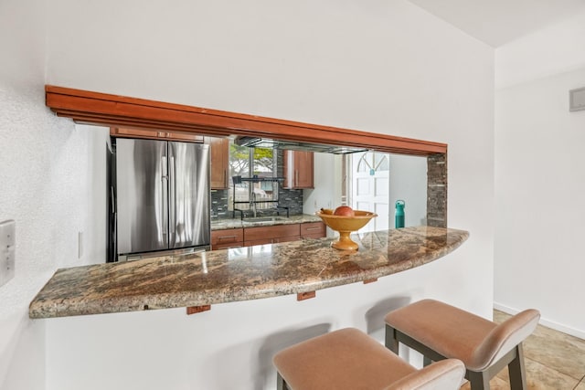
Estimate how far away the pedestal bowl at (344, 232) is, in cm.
119.9
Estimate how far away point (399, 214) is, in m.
2.244
